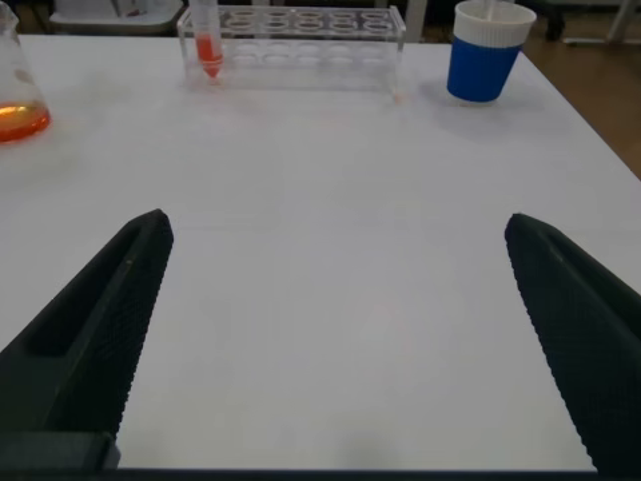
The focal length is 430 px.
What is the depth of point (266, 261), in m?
0.312
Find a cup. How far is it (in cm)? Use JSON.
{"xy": [489, 40], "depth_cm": 42.8}
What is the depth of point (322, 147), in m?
0.420
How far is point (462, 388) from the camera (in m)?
0.246
